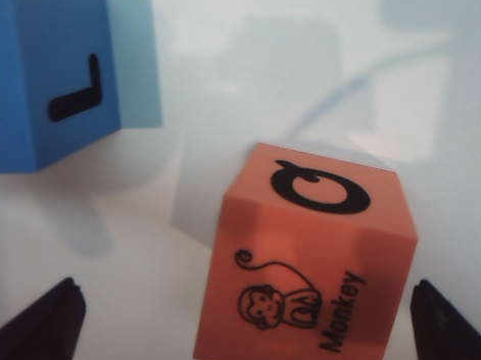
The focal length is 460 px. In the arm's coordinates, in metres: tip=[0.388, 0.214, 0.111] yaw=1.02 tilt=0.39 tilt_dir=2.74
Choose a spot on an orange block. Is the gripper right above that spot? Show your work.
Orange block: pixel (306, 266)
Going straight down, the gripper lands at: (264, 246)
Error right in the picture ≈ 0.011 m
Error up in the picture ≈ -0.005 m
Picture right, in the arm's axes = (cos(yaw), sin(yaw)) = (cos(1.02), sin(1.02)) = (0.523, 0.852)
Picture up, in the arm's axes = (-sin(yaw), cos(yaw)) = (-0.852, 0.523)
Move = error right * picture right + error up * picture up = 0.011 * (0.523, 0.852) + (-0.005) * (-0.852, 0.523) = (0.010, 0.007) m
New position = tip + move = (0.388, 0.214) + (0.010, 0.007) = (0.398, 0.221) m
Distance to move = sqrt(0.010^2 + 0.007^2) = 0.012 m
Lined up (within 0.02 m)? 0.012 < 0.02, so yes
